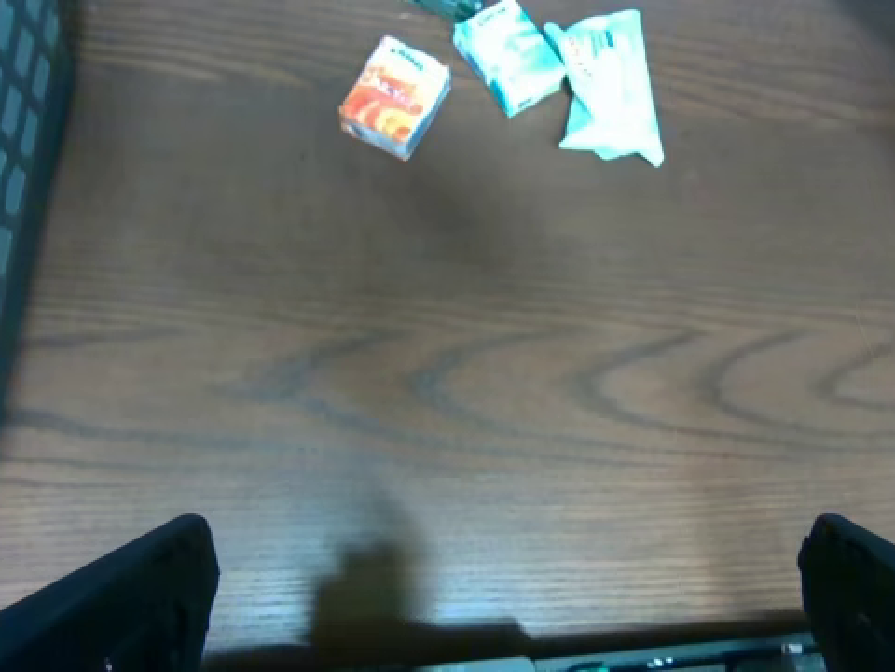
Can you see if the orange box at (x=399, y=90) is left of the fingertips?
yep
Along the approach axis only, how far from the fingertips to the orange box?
38.0 cm
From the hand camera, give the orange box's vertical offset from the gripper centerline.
up by 4.2 cm
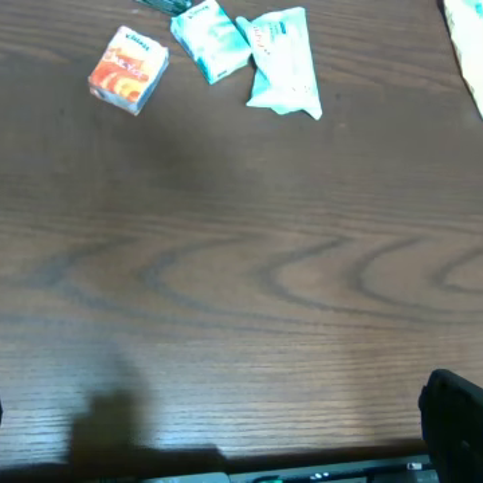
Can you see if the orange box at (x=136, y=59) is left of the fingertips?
yep
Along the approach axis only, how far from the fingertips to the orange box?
38.5 cm
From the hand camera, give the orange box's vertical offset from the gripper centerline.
up by 4.6 cm
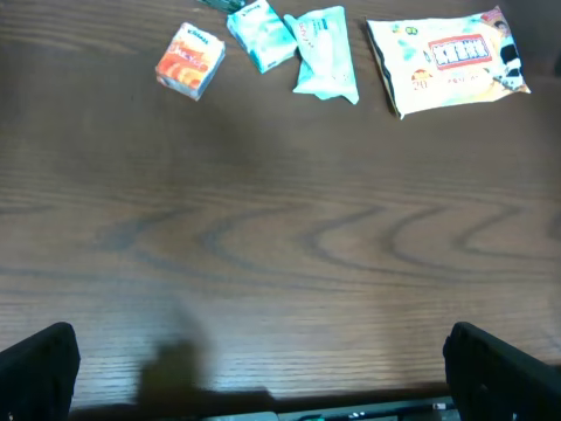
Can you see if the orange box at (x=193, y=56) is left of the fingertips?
yep
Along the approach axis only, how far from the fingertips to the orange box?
37.7 cm
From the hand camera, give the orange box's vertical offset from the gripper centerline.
up by 4.1 cm
